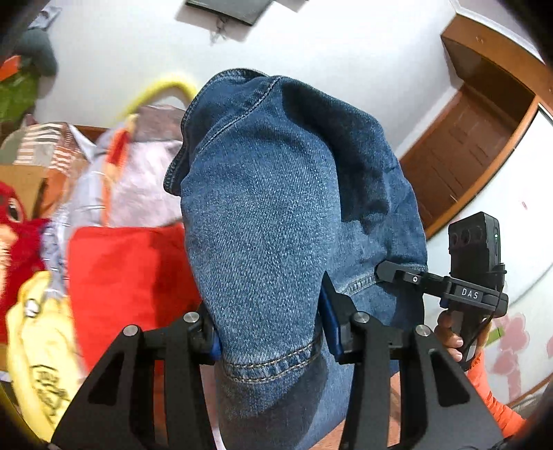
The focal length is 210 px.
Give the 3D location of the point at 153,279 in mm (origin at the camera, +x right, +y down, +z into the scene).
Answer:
(-186, 83, 272)

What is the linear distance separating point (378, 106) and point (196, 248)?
1.834 meters

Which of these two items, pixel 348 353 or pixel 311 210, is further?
pixel 311 210

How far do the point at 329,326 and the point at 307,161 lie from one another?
0.259ft

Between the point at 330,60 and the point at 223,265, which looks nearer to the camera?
the point at 223,265

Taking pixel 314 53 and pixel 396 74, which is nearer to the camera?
pixel 314 53

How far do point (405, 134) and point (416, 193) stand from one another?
0.612 metres

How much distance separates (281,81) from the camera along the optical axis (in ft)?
0.361

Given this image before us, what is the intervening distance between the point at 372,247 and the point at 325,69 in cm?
134.7

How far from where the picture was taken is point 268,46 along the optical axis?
86.6 centimetres

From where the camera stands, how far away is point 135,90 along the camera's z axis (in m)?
0.794

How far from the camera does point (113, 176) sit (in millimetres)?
300

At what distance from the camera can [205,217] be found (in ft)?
0.294

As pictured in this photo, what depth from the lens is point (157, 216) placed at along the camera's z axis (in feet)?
1.145

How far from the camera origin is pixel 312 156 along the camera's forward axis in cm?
10.7

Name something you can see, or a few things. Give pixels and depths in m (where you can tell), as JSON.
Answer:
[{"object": "yellow cloth", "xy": [41, 346]}, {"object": "wooden door", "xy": [477, 138]}, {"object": "red garment", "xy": [131, 277], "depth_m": 0.255}]

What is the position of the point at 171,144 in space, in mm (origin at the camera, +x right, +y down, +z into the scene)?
(-226, -170, 392)

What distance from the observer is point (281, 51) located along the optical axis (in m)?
0.908
